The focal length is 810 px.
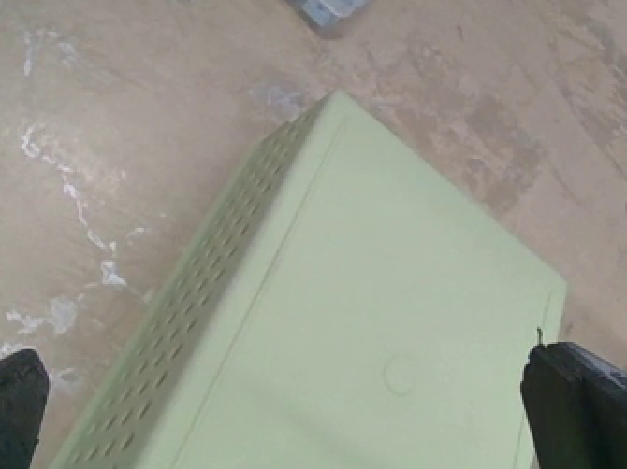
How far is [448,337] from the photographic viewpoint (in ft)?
1.34

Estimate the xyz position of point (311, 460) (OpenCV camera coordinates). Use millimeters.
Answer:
(0, 100, 357)

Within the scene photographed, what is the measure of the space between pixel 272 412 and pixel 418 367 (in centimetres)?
8.3

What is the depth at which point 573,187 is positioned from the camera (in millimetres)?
620

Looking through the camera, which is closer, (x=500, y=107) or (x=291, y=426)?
(x=291, y=426)

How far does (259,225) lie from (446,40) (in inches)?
11.38

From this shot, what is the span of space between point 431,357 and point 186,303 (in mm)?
124

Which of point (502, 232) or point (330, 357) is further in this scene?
point (502, 232)

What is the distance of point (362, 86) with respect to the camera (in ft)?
1.85

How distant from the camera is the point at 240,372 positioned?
35.3cm

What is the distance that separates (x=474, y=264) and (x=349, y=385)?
0.10 meters

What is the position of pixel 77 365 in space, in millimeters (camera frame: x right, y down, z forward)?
(-128, 71, 442)

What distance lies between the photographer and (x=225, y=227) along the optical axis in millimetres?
421

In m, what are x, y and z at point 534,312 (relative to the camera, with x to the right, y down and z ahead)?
(0.122, 0.043, 0.439)

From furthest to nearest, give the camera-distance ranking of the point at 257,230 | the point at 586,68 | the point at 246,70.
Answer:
1. the point at 586,68
2. the point at 246,70
3. the point at 257,230

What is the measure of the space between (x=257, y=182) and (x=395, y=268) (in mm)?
87

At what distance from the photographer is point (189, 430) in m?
0.33

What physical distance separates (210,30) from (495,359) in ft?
0.91

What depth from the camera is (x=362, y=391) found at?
382 mm

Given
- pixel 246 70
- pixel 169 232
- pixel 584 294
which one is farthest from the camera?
pixel 584 294

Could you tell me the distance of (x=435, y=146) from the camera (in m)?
0.57

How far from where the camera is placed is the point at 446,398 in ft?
1.30

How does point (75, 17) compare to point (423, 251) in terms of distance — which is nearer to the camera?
point (423, 251)
